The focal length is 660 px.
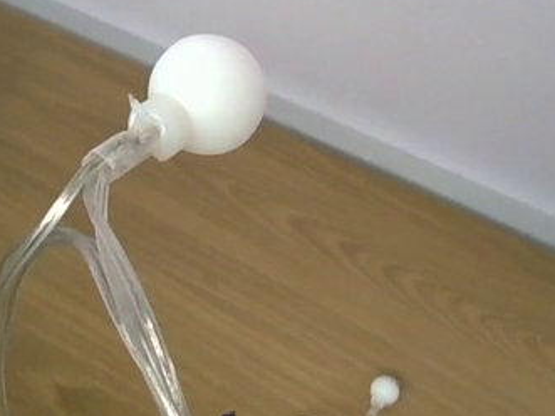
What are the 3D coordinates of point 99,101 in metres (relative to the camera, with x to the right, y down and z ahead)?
(-0.131, -0.078, 0.474)

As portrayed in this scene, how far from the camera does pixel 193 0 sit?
469mm

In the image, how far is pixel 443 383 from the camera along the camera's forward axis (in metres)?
0.374

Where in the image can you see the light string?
(126, 269)

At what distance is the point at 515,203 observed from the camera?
454 millimetres

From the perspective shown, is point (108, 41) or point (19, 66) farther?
point (108, 41)

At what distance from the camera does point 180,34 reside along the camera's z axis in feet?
1.660

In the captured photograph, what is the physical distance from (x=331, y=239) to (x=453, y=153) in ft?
0.351

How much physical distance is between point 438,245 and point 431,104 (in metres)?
0.090

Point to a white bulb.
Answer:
(207,94)

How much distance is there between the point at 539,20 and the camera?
0.346 metres

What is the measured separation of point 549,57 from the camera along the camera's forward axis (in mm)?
360

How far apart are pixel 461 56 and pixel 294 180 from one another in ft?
0.419

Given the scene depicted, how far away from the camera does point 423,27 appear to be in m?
0.387

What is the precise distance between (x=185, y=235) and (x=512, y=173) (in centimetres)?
21.7

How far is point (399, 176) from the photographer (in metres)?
0.460

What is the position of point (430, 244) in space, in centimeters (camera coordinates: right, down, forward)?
(9.4, 2.3, 42.0)

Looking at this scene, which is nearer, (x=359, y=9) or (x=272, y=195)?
(x=359, y=9)

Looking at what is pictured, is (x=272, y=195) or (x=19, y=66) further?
(x=19, y=66)
